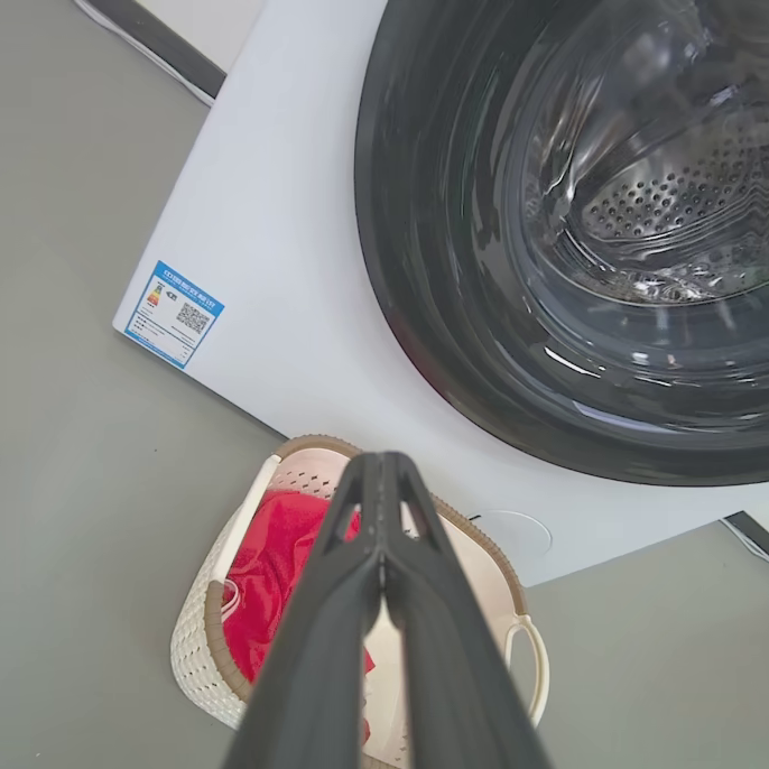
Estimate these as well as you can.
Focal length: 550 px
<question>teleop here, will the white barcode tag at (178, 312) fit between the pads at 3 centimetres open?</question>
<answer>No</answer>
